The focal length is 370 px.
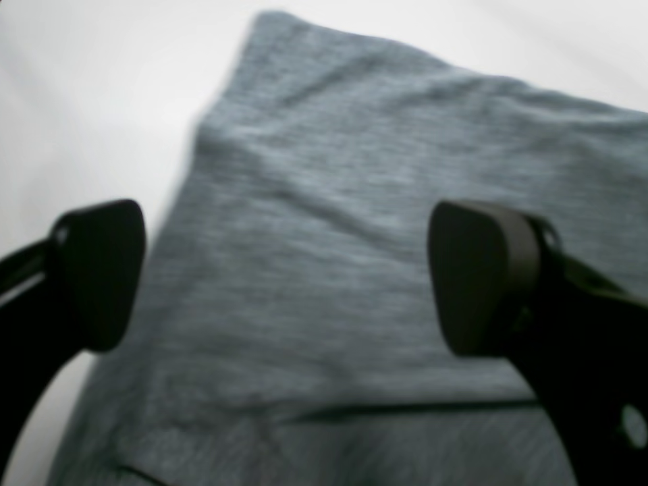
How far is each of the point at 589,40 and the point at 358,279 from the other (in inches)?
9.49

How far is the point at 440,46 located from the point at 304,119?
112 mm

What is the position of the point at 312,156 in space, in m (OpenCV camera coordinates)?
(-0.008, -0.055, 0.232)

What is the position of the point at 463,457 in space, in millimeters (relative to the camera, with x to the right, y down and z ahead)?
(69, 107, 188)

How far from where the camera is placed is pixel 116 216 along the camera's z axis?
0.079 metres

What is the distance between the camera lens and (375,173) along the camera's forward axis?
231mm

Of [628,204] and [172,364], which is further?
[628,204]

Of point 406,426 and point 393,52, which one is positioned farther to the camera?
point 393,52

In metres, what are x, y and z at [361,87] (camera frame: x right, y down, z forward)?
(0.024, -0.104, 0.249)

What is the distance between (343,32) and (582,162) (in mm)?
178

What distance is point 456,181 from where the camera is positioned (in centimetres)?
23.3

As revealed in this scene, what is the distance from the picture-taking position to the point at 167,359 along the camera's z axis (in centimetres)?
18.9

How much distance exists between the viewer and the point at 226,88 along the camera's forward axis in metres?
0.244

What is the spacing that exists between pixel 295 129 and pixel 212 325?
13.3 cm

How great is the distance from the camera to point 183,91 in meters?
0.241

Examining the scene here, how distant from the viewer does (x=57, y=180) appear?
0.215m

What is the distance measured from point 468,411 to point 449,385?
0.59 inches

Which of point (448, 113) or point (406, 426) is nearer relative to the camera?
point (406, 426)

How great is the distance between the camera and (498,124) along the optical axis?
0.811 feet

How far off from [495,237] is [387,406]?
14.7 cm

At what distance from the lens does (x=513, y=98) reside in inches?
10.00
